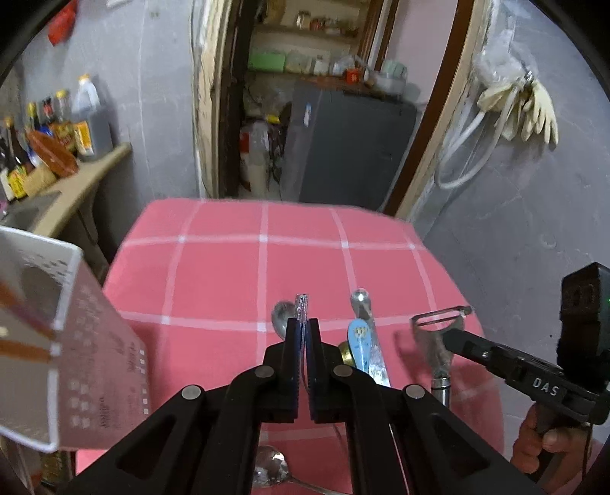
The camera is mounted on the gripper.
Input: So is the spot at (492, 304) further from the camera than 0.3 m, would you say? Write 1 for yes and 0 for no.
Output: 1
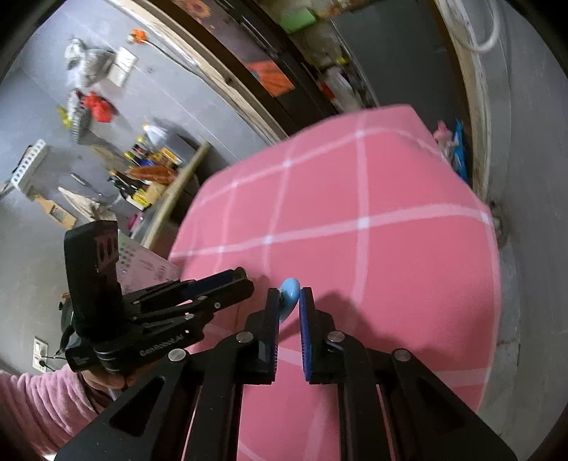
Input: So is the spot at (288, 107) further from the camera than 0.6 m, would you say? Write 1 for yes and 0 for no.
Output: 1
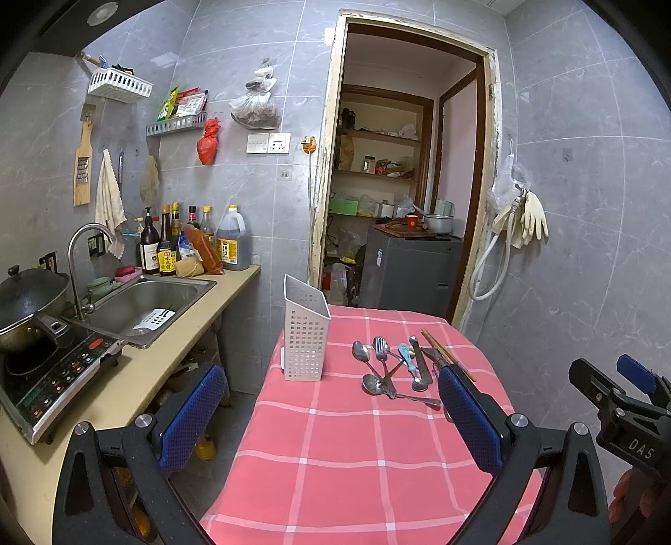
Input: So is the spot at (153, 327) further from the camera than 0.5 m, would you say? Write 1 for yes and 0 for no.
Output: 1
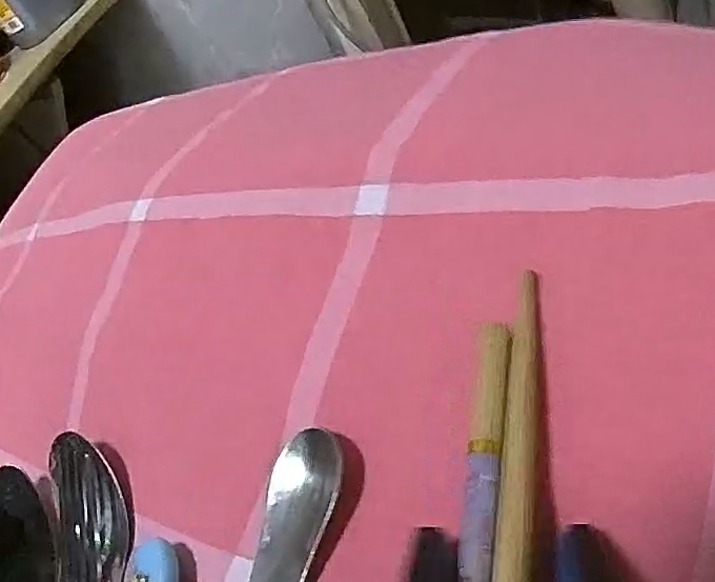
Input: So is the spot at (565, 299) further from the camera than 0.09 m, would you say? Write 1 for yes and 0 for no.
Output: 1
